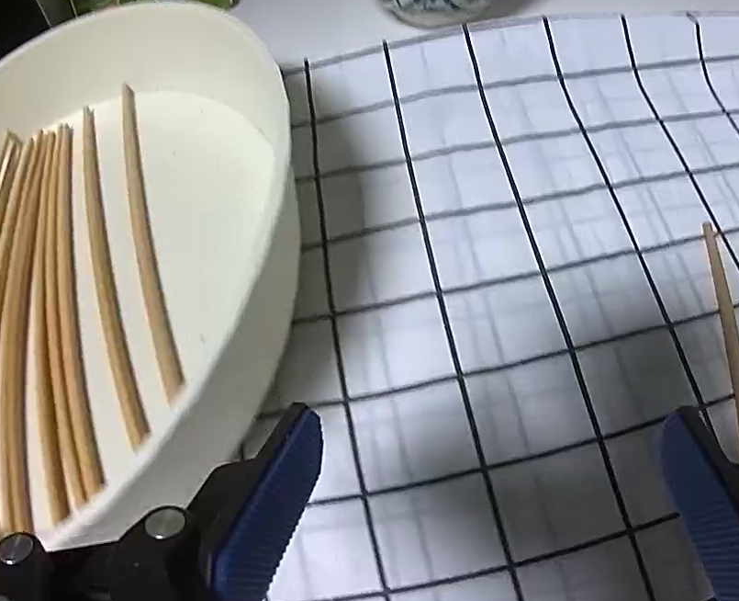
- farther from lens, the point at <239, 51> or the point at <65, 495>: point at <239, 51>
- the point at <233, 56> camera range (cm): 24.9
- distant one of the point at <136, 63>, the point at <156, 488>: point at <136, 63>
- the point at <305, 174> camera depth (cm): 28.6
- the point at <451, 415> z-depth (cm): 21.8
- distance the point at <156, 488> to the point at <239, 51> (cm): 18.9
